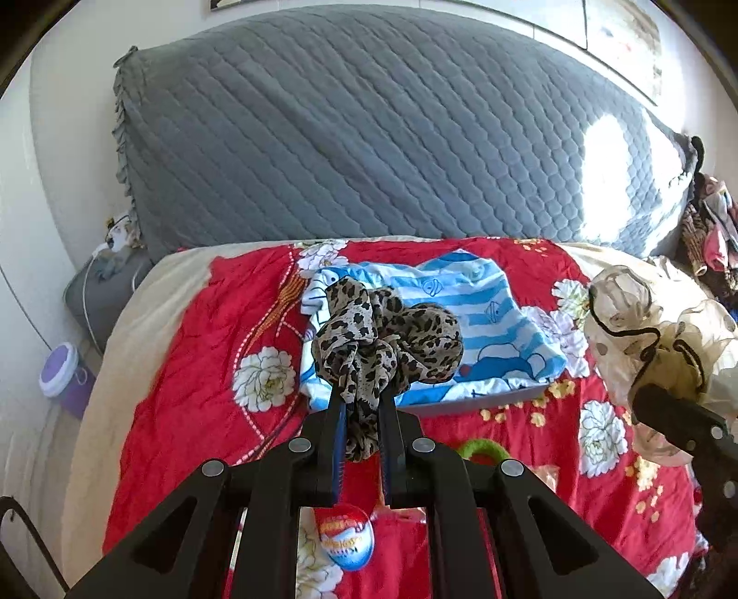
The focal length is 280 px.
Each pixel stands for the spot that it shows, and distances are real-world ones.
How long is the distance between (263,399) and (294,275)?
0.794ft

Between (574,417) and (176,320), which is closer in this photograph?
(574,417)

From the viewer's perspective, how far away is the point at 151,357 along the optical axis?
14.64 inches

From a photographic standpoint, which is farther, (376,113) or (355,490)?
(376,113)

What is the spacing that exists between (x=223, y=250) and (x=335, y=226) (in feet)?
0.886

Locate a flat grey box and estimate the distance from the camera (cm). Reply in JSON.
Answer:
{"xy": [507, 398], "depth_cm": 31.7}

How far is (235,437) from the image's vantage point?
29.6 cm

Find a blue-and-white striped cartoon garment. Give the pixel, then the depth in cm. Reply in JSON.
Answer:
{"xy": [488, 314], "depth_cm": 43.7}

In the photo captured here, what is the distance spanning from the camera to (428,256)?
21.49 inches

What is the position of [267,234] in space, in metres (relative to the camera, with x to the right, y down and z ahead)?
(-0.234, -0.196, 0.640)

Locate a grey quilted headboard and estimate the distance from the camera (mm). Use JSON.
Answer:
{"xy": [369, 138], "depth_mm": 529}

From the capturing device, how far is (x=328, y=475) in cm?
6.7

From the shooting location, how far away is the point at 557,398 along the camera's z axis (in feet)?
1.024

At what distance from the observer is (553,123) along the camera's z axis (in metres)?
0.489

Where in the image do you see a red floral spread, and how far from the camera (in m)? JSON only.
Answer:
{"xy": [193, 349], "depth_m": 0.372}

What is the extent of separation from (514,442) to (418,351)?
0.872 feet

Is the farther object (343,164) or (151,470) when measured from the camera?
(343,164)

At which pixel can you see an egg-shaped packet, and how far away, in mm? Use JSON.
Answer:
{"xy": [346, 539], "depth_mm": 201}

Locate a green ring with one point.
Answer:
[479,449]

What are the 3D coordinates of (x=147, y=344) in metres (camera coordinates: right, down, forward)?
(-0.382, 0.051, 0.393)

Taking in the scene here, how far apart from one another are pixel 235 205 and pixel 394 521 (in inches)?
26.52

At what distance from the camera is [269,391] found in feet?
1.148

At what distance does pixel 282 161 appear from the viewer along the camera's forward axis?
54.1cm
